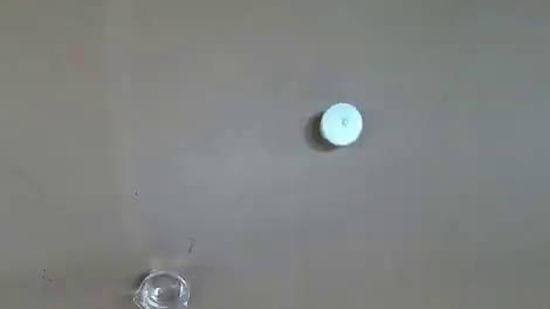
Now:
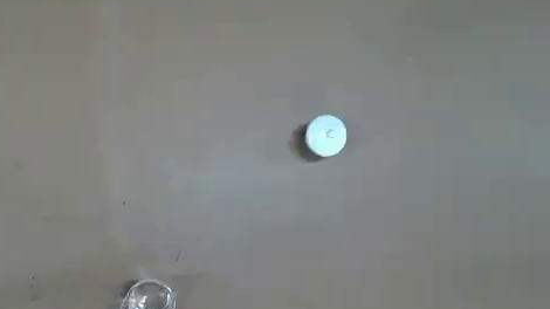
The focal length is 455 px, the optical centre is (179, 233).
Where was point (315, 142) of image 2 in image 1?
[330, 131]
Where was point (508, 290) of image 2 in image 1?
[525, 280]
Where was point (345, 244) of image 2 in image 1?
[360, 234]
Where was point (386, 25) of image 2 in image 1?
[401, 9]
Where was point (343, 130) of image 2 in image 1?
[359, 119]
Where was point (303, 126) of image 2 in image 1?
[318, 115]
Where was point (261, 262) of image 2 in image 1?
[274, 254]
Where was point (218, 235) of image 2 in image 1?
[230, 227]
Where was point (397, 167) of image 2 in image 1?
[412, 156]
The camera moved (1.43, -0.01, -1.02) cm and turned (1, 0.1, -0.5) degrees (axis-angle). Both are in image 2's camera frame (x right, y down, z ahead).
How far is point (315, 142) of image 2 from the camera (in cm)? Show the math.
Match in image 1: (330, 131)
Lens distortion: small
Corrected for the turn = (330, 131) rotated by (-1, -0.1, 0.5) degrees = (329, 141)
Shift in x = 329 - 315 = 14 px
Pixels from centre = 329 - 179 = 150 px
Depth = (focal length × move right - pixels from centre × move ahead) / shift = (455 × 1.43 - 150 × (-1.02)) / 14 = (650.65 - (-153)) / 14 = 803.65 / 14 = 57.4 cm
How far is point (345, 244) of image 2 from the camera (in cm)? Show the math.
Match in image 1: (360, 234)
Lens distortion: small
Corrected for the turn = (360, 234) rotated by (-1, -0.1, 0.5) degrees = (359, 244)
Shift in x = 359 - 345 = 14 px
Pixels from centre = 359 - 179 = 180 px
Depth = (focal length × move right - pixels from centre × move ahead) / shift = (455 × 1.43 - 180 × (-1.02)) / 14 = (650.65 - (-183.6)) / 14 = 834.25 / 14 = 59.6 cm
